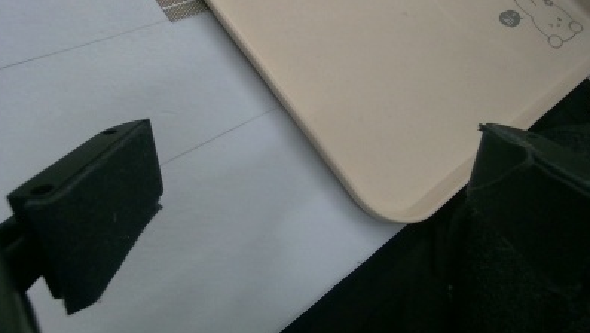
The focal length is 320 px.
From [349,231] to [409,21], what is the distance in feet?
0.627

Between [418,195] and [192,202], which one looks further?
[418,195]

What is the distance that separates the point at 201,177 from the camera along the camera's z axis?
0.582 feet

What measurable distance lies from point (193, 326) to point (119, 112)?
121 millimetres

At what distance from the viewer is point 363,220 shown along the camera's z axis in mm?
192

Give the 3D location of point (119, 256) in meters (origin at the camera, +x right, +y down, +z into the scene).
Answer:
(-0.040, 0.021, 0.073)

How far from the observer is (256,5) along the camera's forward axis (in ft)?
0.770

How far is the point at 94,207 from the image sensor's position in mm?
65

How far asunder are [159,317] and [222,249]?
41mm

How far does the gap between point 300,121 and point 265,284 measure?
9.7cm

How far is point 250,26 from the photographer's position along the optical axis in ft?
0.741

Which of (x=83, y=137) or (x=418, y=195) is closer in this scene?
(x=83, y=137)

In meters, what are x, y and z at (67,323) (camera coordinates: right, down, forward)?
(-0.097, 0.067, 0.137)

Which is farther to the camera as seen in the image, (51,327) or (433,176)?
(433,176)

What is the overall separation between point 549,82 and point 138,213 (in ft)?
1.135

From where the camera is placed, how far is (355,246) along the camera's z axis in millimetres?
184

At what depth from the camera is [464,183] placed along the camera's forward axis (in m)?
0.206

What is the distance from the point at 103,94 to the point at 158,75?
0.108 feet

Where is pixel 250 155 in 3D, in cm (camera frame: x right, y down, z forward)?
(-2.6, -0.7, 19.0)

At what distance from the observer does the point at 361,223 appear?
0.627 ft

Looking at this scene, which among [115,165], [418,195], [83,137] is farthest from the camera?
[418,195]

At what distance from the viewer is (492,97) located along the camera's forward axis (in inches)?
10.19

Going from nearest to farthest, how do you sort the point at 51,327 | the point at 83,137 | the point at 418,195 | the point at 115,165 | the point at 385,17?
the point at 115,165 → the point at 51,327 → the point at 83,137 → the point at 418,195 → the point at 385,17
